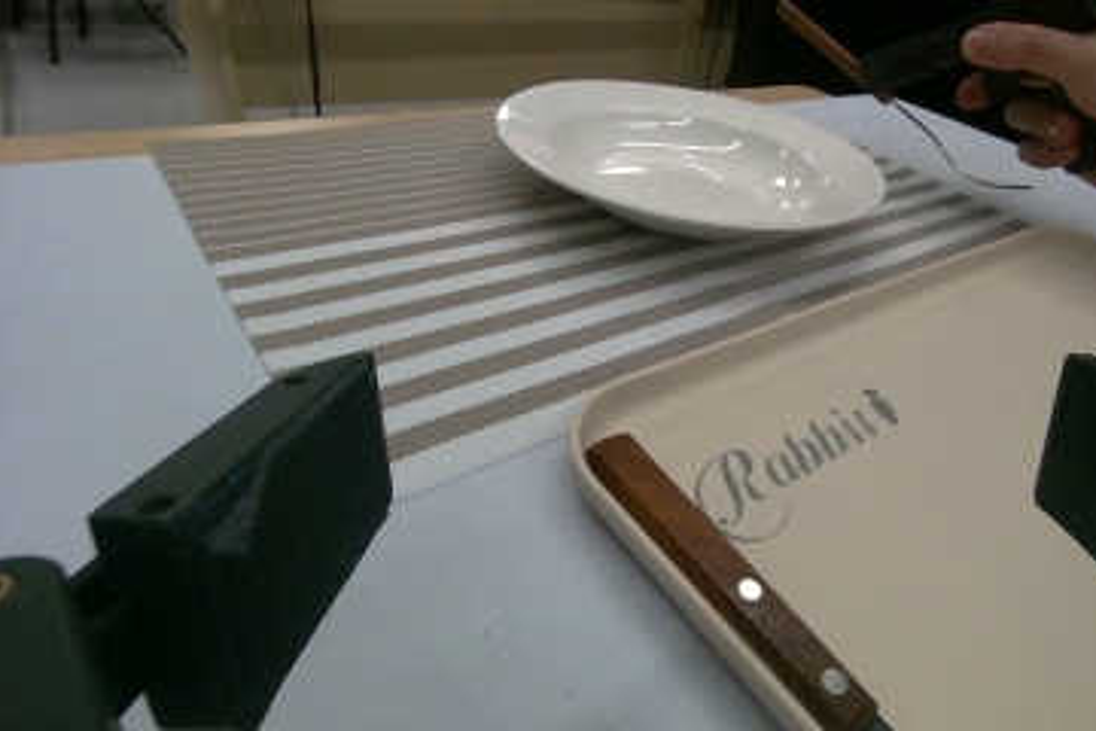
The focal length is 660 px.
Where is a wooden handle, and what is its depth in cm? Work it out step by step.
Position in the image: (753, 607)
Edges: (709, 604), (750, 567)
Apparent size = sqrt((750 - 709)**2 + (604 - 567)**2) = 55 px
Actual size ~ 1.4 cm
Distance from the camera = focal length * actual size / apparent size = 660 * 1.4 / 55 = 16.8 cm
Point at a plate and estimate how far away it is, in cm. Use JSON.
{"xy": [698, 162], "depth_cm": 42.0}
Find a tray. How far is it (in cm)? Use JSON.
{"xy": [975, 619], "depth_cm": 18.0}
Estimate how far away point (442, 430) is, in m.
0.209
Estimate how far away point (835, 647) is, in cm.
16.8
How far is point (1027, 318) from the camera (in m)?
0.326
